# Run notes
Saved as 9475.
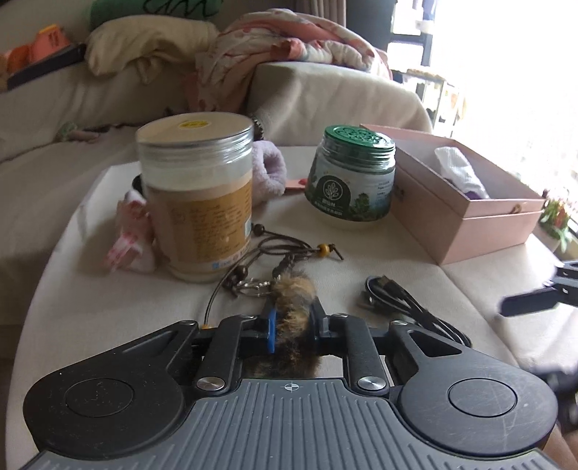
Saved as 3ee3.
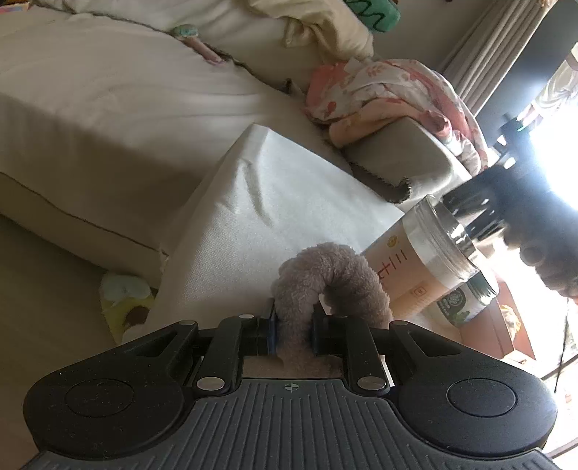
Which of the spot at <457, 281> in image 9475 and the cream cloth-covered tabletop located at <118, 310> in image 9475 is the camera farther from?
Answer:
The spot at <457, 281> in image 9475.
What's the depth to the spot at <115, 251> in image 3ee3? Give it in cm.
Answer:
Roughly 47 centimeters.
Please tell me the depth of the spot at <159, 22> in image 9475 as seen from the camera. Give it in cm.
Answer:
Roughly 60 centimeters.
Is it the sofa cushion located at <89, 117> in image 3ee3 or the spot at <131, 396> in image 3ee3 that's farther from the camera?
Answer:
The sofa cushion located at <89, 117> in image 3ee3.
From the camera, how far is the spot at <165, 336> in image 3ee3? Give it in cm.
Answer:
Roughly 8 centimeters.
